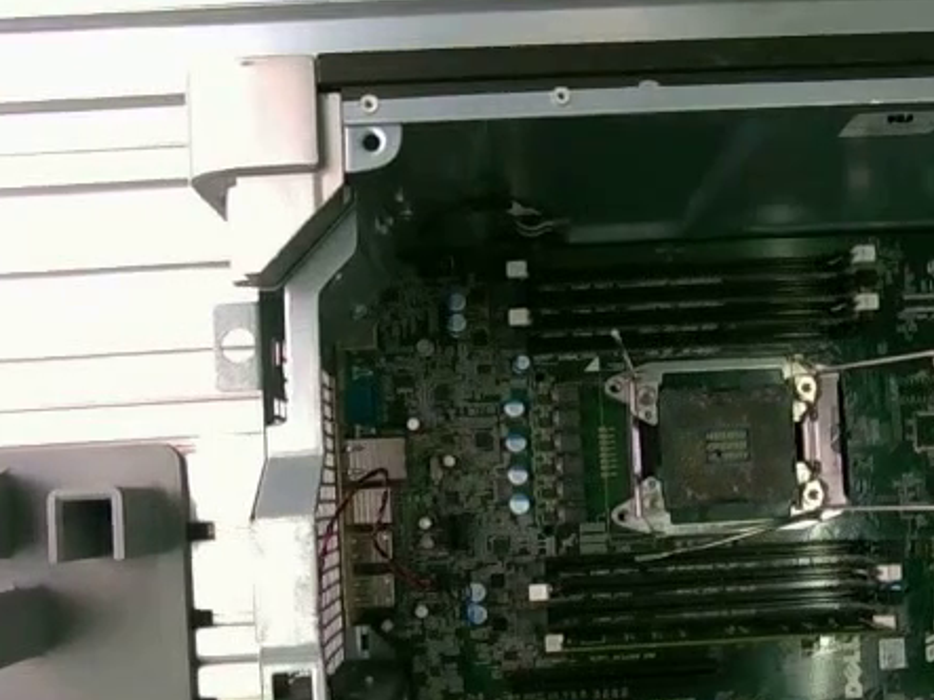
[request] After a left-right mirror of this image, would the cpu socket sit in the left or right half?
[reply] left
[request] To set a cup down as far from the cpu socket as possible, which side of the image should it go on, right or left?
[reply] left
